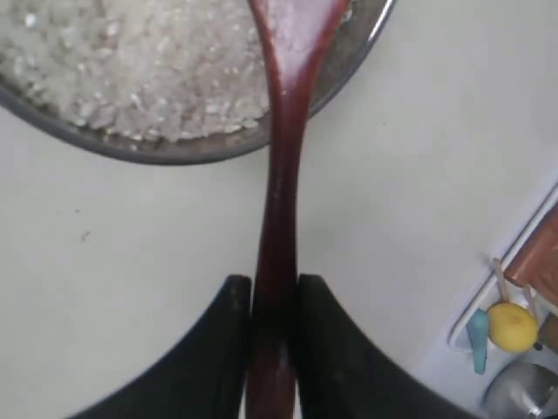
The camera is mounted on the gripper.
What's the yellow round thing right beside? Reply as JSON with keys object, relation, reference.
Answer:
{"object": "yellow round thing", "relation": "next to", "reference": "small teal object"}
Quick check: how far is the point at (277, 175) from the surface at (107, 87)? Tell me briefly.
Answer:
About 1.9 inches, straight-line.
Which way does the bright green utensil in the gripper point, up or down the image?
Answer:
The utensil in the gripper is dark red, not bright green, and it points up the image.
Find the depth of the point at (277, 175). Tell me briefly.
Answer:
Approximately 4.0 inches.
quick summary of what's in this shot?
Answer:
A black gripper holds a dark red spoon-like utensil reaching over a dark-rimmed round container of white rice-like grains, on a pale surface with a tray of small colourful items at the right.
